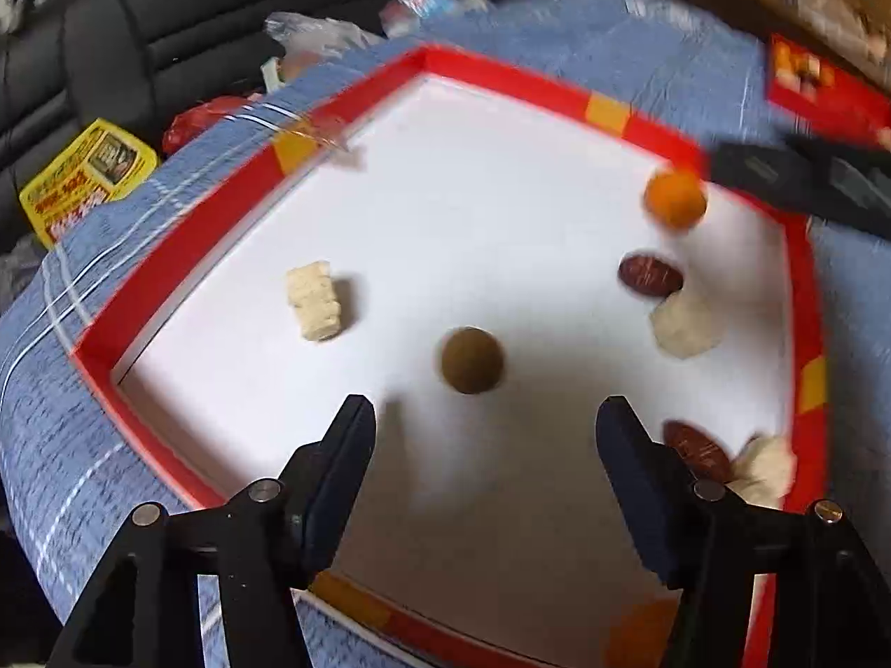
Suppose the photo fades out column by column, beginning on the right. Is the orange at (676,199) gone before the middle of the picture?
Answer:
yes
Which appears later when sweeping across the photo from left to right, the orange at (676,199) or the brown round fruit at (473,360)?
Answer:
the orange
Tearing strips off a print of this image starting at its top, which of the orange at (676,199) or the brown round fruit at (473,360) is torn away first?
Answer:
the orange
